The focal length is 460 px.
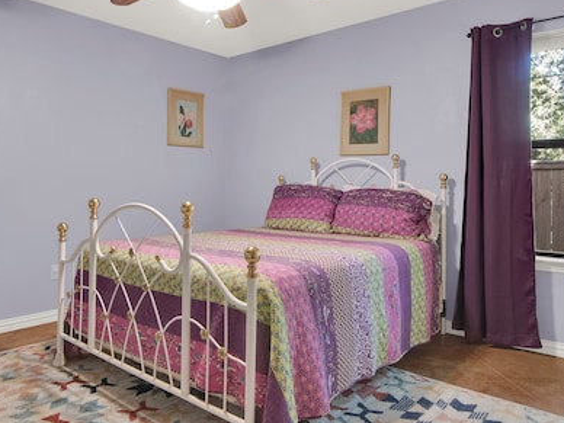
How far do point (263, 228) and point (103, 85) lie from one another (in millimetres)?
1792

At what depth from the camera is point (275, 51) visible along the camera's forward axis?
4332mm

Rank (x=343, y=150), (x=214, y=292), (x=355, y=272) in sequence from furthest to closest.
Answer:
(x=343, y=150)
(x=355, y=272)
(x=214, y=292)

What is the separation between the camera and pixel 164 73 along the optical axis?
414 cm

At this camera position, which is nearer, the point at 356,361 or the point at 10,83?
the point at 356,361

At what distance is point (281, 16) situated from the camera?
11.7ft

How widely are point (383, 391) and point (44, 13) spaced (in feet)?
11.3

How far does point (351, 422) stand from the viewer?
6.96 ft

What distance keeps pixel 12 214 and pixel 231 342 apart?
2305 mm

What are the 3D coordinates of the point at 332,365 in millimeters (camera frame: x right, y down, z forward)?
(209, 651, 2029)

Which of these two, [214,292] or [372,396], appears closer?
[214,292]

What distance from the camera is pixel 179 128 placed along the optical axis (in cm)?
430

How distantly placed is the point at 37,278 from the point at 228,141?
7.35 ft

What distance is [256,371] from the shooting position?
5.75 ft

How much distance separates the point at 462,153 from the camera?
328cm

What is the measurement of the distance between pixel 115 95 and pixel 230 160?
1.40m

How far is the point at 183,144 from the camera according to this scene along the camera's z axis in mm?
4347

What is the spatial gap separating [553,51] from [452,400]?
2.33 m

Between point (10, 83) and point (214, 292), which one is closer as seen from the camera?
point (214, 292)

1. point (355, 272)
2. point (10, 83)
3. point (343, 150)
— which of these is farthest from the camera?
point (343, 150)

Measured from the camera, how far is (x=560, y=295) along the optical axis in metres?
2.99

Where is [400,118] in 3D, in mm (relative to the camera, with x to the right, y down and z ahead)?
(915, -730, 3573)

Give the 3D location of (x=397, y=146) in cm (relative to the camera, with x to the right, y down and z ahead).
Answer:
(90, -52, 360)
